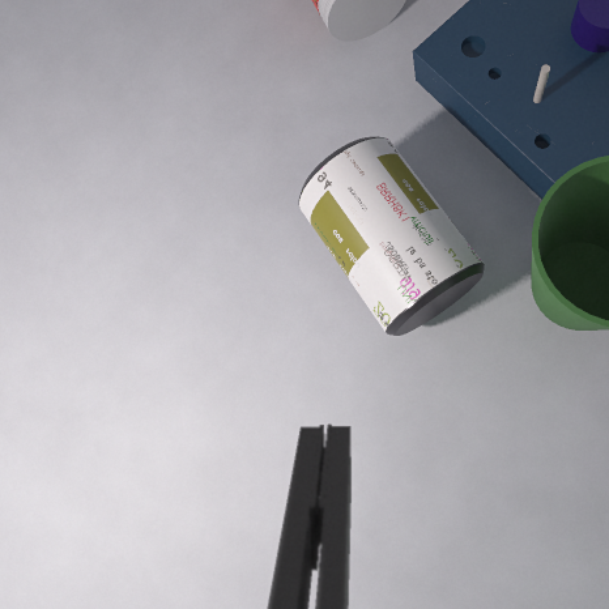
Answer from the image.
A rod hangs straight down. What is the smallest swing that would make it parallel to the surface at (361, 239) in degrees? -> 62 degrees
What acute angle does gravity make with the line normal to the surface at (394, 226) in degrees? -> 4 degrees
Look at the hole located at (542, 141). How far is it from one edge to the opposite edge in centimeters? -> 1 cm
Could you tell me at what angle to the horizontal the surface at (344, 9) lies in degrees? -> 90 degrees
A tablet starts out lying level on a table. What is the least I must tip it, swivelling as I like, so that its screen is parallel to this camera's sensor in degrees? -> 17 degrees
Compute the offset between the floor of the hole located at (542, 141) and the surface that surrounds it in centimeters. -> 1 cm
